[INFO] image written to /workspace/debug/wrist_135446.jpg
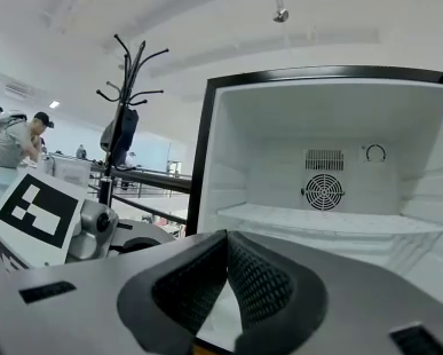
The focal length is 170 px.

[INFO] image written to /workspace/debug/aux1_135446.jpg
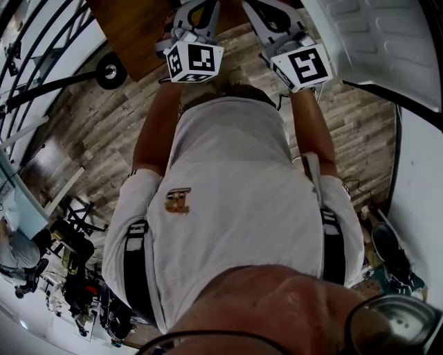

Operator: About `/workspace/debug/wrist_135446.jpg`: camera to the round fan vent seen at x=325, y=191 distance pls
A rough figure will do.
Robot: about 40 centimetres
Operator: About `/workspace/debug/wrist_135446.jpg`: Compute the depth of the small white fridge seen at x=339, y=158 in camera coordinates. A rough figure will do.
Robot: about 38 centimetres
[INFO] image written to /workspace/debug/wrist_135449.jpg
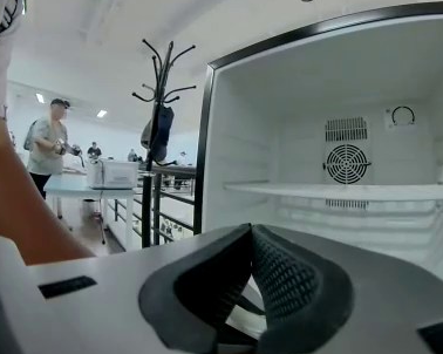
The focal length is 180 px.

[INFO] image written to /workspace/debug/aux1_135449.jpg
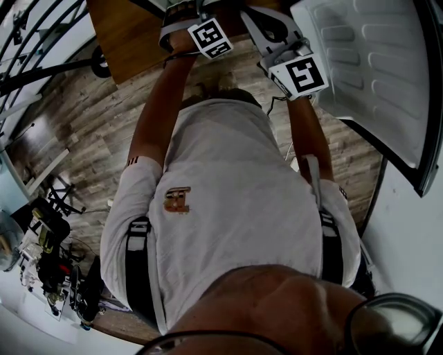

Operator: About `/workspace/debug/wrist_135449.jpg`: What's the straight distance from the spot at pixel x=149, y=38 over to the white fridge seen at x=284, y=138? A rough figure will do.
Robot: about 460 centimetres
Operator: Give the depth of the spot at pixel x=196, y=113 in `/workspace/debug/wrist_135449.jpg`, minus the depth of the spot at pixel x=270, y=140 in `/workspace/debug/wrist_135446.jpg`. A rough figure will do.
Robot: 553 centimetres
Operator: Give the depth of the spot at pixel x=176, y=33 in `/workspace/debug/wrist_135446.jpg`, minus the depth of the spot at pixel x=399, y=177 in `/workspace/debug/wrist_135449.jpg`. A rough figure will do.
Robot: 256 centimetres
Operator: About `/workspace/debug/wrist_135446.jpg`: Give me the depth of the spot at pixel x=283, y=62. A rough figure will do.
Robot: about 330 centimetres
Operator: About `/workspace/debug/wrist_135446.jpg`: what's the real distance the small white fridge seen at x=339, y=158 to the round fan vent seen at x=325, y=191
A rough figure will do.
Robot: about 9 centimetres
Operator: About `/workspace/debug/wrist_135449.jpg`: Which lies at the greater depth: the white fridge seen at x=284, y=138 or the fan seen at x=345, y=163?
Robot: the white fridge
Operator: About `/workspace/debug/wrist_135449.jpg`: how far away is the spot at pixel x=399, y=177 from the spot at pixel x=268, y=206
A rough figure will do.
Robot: about 31 centimetres
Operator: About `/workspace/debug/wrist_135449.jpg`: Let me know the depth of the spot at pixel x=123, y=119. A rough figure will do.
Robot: about 601 centimetres
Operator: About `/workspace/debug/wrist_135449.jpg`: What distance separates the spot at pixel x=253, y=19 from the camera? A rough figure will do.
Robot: about 251 centimetres
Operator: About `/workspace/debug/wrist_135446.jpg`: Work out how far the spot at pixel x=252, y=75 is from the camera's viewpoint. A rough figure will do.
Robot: about 26 centimetres
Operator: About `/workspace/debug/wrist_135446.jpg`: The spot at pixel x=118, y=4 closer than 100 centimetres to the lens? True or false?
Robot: false
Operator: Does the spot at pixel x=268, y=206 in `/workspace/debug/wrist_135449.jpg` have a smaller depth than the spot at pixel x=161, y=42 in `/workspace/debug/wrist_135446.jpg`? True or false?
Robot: true
